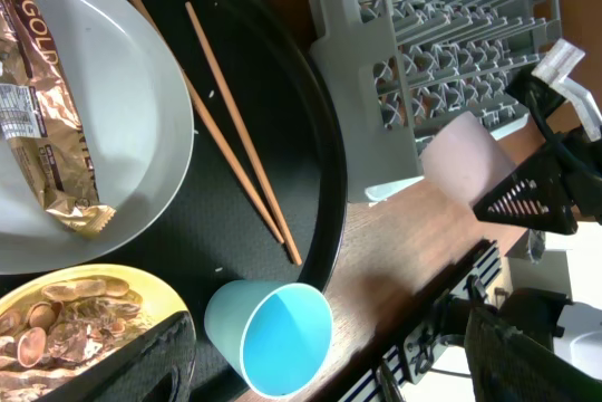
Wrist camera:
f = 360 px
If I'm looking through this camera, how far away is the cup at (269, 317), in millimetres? 307 mm
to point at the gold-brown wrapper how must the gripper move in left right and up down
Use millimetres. left: 174 mm, then up: 27 mm
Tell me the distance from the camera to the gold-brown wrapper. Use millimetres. 210 mm
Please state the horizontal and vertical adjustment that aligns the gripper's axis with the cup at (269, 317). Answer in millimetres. left: 54 mm, then down: 151 mm
